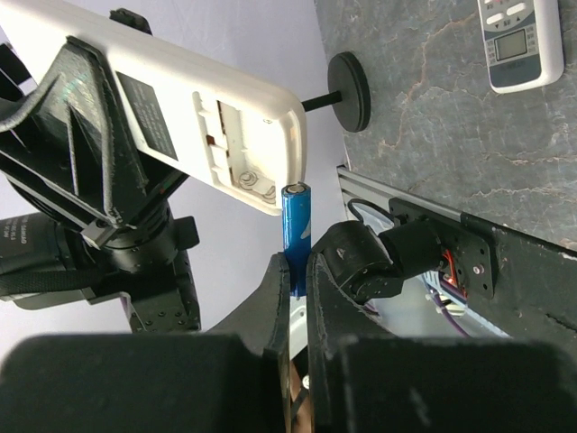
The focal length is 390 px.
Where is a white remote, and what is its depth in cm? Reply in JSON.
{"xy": [520, 22], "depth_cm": 25.3}
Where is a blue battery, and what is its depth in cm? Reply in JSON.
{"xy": [297, 193], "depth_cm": 12.2}
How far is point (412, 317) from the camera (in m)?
0.62
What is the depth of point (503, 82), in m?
0.28
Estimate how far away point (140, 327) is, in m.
0.32
